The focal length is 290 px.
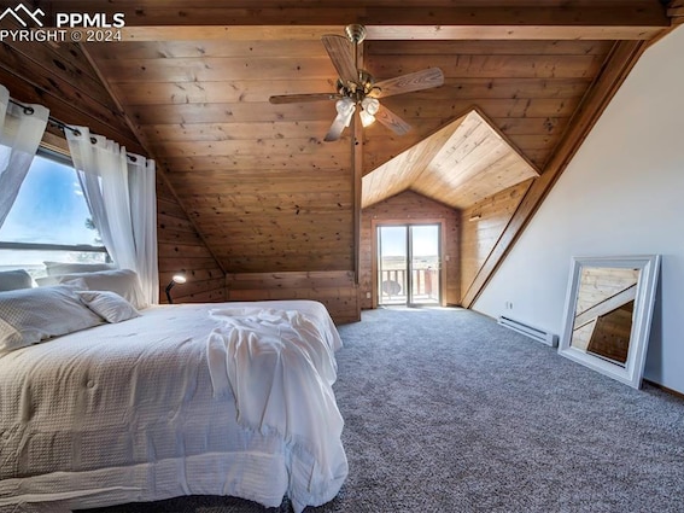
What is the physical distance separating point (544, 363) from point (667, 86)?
2.48 meters

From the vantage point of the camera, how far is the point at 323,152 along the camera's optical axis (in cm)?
309

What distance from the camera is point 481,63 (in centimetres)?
253

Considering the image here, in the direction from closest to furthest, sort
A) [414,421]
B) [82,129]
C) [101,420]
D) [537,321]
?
[101,420]
[414,421]
[82,129]
[537,321]

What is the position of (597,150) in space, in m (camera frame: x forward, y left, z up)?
(2.71, -2.54, 1.05)

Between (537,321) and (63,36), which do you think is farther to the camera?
(537,321)

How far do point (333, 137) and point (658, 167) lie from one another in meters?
2.57

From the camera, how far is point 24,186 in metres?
2.07

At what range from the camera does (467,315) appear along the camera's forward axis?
5023 millimetres

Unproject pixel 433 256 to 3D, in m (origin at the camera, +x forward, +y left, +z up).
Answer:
(6.19, -2.02, 0.00)

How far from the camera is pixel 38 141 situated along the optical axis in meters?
1.89

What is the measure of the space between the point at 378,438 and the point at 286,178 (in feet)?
8.96

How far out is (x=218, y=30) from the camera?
206cm

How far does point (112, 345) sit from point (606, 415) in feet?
9.25

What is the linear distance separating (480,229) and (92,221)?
17.0 ft

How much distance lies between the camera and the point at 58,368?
122cm

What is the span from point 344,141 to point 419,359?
7.76 ft

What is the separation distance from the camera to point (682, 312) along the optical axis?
6.39 feet

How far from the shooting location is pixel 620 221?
96.7 inches

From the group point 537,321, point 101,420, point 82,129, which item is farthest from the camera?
point 537,321

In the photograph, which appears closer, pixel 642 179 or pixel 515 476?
pixel 515 476

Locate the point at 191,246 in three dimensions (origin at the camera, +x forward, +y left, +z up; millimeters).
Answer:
(3943, 1952, 126)

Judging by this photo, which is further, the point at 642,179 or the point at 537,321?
the point at 537,321
